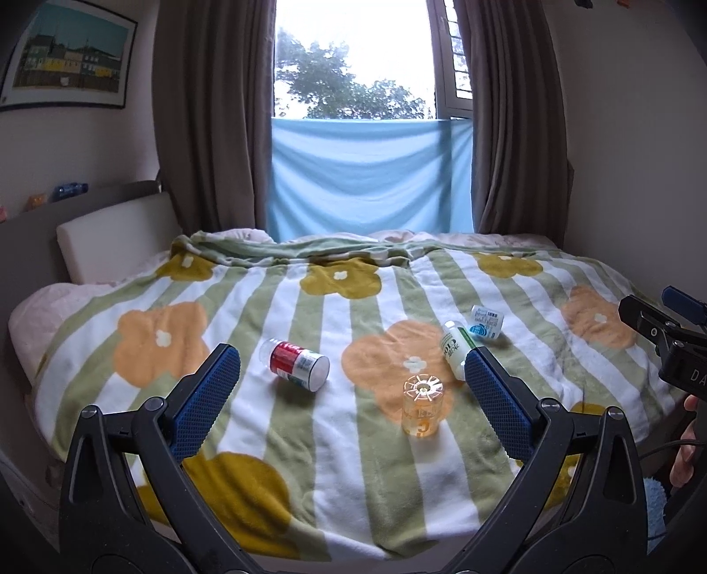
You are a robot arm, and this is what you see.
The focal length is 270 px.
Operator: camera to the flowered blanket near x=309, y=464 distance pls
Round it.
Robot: 30 cm
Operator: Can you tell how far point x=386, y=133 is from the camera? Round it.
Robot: 123 cm
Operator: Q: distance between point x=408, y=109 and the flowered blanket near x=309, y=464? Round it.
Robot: 150 cm
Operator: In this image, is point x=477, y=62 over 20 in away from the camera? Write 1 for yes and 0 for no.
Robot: 1
